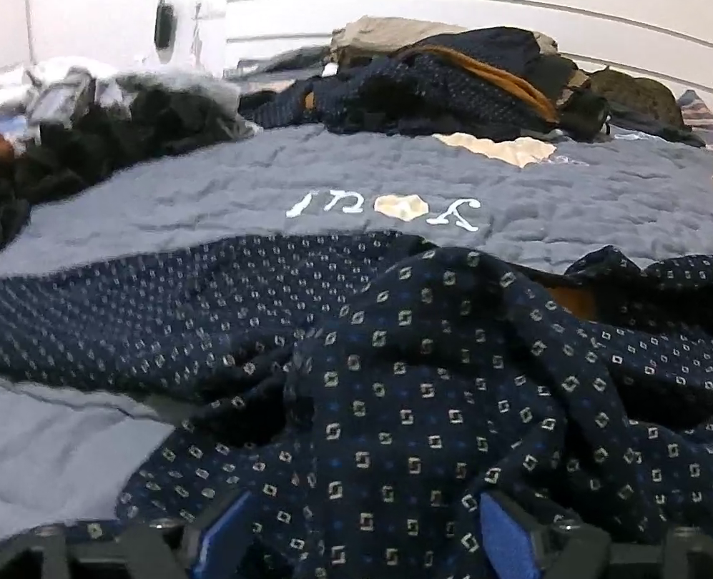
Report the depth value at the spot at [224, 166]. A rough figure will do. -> From the lens, the spot at [224, 166] is about 71 centimeters away.
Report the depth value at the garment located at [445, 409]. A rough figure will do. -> From the lens, the garment located at [445, 409] is about 17 centimeters away.
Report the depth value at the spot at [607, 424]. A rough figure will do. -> From the lens, the spot at [607, 424] is about 16 centimeters away.
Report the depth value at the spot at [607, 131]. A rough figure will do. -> From the lens, the spot at [607, 131] is about 104 centimeters away.
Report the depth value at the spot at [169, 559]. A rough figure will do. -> From the lens, the spot at [169, 559] is about 7 centimeters away.
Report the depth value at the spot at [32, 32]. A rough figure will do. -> From the lens, the spot at [32, 32] is about 200 centimeters away.
